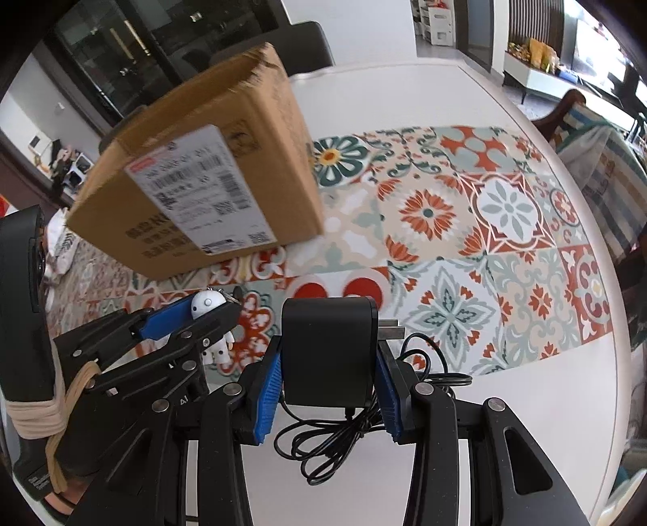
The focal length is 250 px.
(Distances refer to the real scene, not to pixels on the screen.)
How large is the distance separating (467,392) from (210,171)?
240 millimetres

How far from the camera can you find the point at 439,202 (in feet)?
0.718

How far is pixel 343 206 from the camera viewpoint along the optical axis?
24.2 cm

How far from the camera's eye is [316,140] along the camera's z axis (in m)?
0.296

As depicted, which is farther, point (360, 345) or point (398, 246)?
point (398, 246)

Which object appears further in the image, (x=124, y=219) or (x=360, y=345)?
(x=124, y=219)

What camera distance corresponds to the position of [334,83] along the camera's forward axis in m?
0.363

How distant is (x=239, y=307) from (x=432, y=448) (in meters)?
0.147

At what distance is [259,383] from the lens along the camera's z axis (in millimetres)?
78

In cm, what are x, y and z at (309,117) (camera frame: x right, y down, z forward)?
(-2.7, -24.9, 32.6)

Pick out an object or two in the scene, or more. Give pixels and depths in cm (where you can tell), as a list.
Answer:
- thin black cable [348,437]
- black rectangular plastic power adapter [330,352]: 10.5 cm
- round white table [404,93]: 30.5 cm

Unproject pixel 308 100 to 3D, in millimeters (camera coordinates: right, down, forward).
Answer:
(-33, -310, 353)

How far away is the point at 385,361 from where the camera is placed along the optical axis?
0.093m

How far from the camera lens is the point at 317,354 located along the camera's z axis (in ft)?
0.346

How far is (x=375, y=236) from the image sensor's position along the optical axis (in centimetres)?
22.1

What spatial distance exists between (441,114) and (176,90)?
1.117 ft

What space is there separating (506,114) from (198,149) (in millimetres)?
418
